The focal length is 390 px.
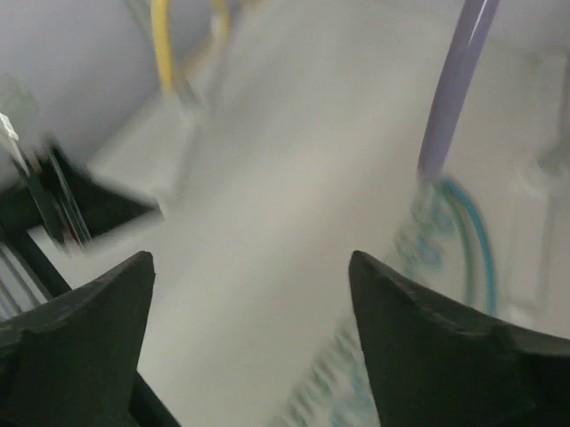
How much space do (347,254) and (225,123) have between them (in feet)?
0.968

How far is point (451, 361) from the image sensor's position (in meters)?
0.075

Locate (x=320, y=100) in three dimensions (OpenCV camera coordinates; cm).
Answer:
(5.4, -17.9, 61.1)

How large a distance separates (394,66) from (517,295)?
0.371 meters

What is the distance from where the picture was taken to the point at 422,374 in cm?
8.7

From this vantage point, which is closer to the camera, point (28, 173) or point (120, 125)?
point (28, 173)

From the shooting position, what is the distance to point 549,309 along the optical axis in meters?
0.452

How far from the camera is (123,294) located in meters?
0.107

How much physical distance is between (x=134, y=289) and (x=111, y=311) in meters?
0.020

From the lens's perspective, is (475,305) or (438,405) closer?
(438,405)

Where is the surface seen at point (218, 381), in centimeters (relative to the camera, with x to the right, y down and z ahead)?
(-8.5, 21.4, 48.3)

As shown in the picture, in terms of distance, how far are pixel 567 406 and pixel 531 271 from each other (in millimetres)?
470

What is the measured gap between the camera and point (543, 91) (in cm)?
53.5

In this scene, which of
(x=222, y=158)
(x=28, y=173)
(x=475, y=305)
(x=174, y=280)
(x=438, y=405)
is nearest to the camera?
(x=438, y=405)

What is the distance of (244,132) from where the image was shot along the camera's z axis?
0.614 metres

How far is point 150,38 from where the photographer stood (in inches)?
27.35

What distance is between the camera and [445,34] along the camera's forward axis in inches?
24.07

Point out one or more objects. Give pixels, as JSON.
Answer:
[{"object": "yellow hanger", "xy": [160, 44]}]
